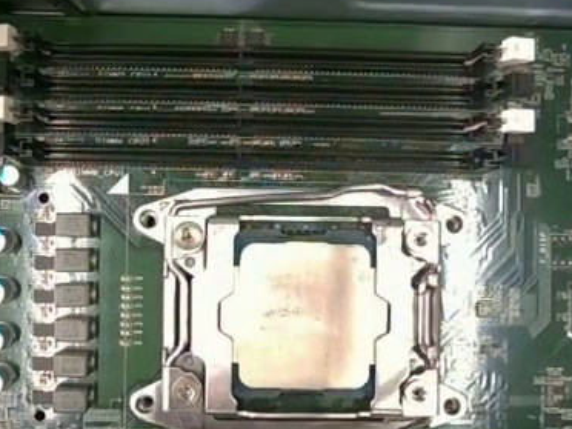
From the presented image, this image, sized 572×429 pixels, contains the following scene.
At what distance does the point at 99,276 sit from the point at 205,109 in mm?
61

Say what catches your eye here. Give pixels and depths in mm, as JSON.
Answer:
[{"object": "cpu", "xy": [303, 312], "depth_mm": 180}]

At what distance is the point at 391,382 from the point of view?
0.183 metres

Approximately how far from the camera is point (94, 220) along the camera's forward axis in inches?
7.21

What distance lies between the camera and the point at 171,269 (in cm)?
18.2

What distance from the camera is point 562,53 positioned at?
20.2 centimetres

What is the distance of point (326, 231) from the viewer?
0.185 metres

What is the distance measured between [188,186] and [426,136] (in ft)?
0.248

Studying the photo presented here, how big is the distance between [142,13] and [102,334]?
10.1cm

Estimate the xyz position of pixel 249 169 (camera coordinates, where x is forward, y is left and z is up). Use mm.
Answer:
(188, 11, 14)

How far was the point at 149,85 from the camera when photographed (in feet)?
0.607

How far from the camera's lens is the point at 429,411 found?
18.6 centimetres

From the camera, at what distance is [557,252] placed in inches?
7.79

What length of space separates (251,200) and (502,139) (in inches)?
2.99

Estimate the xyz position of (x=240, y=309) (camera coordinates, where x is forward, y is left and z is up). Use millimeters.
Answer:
(179, 14, -28)
